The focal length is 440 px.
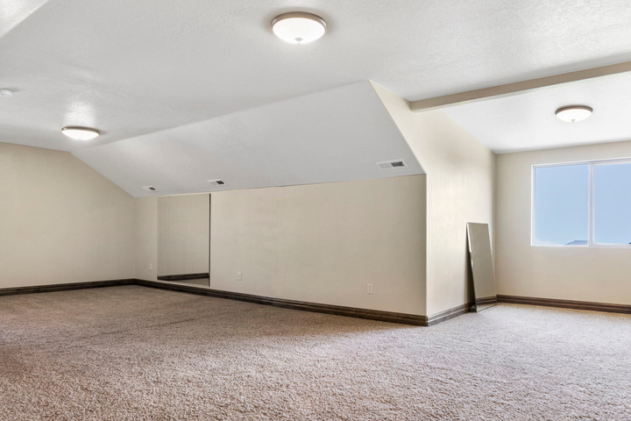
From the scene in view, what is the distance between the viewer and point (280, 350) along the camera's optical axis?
397 cm

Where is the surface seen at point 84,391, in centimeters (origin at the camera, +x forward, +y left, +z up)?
(286, 155, -121)

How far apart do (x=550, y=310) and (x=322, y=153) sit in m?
4.05

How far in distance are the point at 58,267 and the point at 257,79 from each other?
586 cm

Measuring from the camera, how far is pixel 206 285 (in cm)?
749

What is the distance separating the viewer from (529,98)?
4730mm

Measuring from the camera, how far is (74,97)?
4814 mm

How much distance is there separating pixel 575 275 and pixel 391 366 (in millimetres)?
4541

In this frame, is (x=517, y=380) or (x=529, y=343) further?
(x=529, y=343)

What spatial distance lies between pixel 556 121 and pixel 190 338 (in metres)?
4.95

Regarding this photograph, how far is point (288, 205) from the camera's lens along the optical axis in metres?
6.44

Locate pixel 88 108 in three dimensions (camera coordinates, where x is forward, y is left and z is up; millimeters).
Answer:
(5215, 2658, 1180)

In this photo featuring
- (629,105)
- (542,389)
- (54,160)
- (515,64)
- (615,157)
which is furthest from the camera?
(54,160)

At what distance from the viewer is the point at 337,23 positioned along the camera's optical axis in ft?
10.2

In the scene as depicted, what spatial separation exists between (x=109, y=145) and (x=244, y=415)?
610 centimetres

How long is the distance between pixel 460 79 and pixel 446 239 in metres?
2.14

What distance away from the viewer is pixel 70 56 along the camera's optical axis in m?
3.69

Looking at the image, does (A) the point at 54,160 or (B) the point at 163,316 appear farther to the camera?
(A) the point at 54,160

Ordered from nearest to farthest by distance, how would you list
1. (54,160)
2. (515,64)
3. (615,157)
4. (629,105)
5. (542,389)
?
(542,389), (515,64), (629,105), (615,157), (54,160)

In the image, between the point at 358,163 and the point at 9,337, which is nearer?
the point at 9,337

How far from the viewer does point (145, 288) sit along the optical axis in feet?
27.1

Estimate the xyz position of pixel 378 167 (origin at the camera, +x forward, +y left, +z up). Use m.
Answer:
(5.49, -0.76, 0.51)

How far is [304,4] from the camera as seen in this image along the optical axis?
2881 mm
